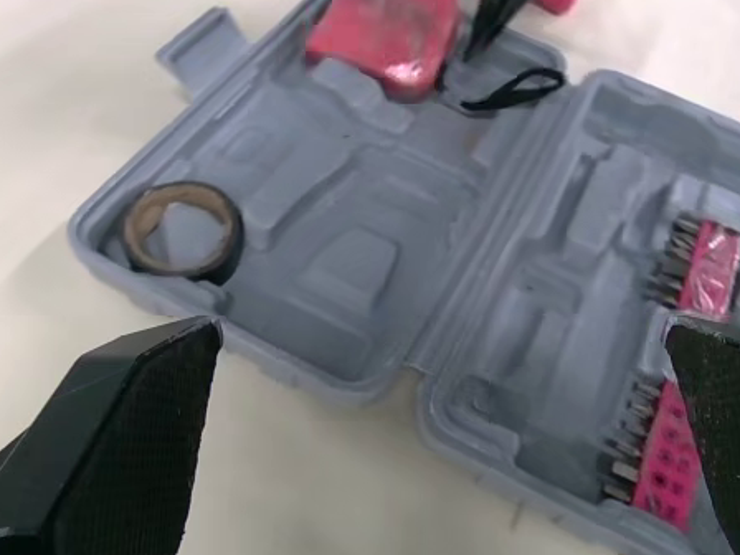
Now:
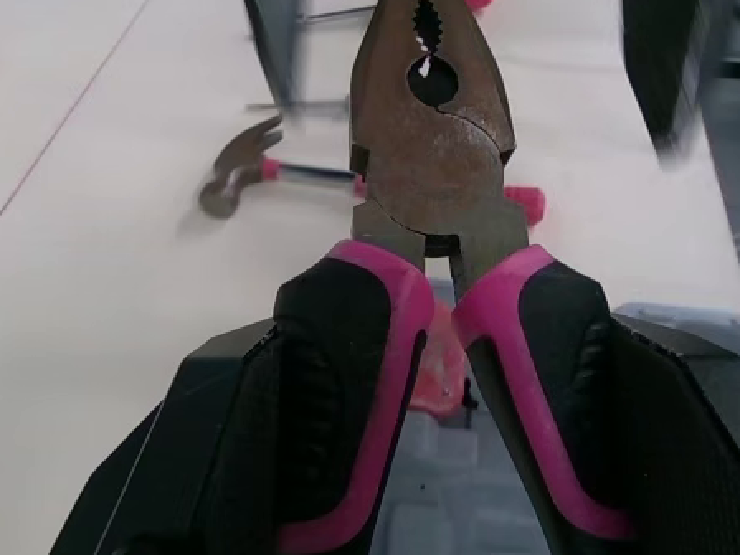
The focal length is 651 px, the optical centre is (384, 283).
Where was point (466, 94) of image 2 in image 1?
out of view
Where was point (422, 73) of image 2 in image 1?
out of view
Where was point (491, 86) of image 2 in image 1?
out of view
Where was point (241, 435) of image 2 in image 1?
on the gripper
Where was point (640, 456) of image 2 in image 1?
on the gripper
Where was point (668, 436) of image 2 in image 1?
on the gripper
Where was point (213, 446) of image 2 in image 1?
on the gripper
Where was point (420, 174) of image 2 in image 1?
out of view
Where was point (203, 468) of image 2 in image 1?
on the gripper
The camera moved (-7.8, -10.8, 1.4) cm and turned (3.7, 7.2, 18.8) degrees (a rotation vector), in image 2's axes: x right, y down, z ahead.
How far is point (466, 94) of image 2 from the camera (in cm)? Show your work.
Match in image 1: out of view, so can't triangulate
Depth ≈ 11.7 cm
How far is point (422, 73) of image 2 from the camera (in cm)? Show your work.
Match in image 1: out of view, so can't triangulate
Depth ≈ 12.1 cm
